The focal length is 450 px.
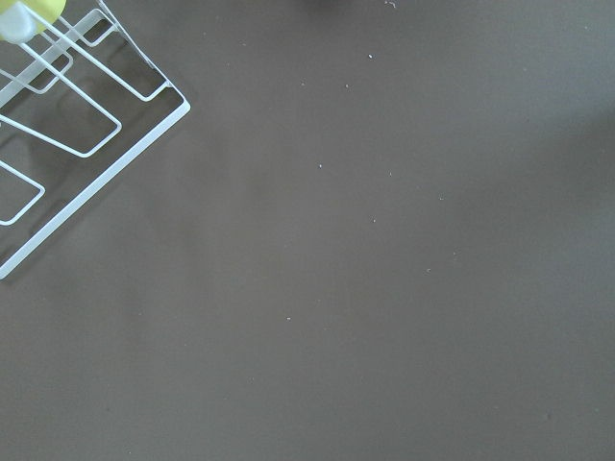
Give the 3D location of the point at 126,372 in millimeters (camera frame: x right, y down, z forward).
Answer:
(-149, 114, 366)

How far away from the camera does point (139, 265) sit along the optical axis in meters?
0.38

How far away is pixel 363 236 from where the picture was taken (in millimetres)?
373

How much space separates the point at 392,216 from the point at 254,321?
0.472ft

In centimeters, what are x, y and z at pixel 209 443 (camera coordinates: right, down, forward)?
(-7.8, 16.7, 35.4)

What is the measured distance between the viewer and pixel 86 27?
416mm

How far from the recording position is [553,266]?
36.0cm

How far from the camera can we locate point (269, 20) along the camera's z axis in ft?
1.34

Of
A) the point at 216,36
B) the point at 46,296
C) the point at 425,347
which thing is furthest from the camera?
the point at 216,36

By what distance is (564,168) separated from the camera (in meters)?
0.37

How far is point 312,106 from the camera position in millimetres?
394

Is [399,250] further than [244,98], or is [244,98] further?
[244,98]

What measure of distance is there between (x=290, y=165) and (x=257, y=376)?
0.18 metres

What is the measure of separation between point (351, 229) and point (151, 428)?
22.9 cm

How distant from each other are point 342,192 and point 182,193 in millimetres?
139

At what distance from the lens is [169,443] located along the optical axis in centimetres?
35.5
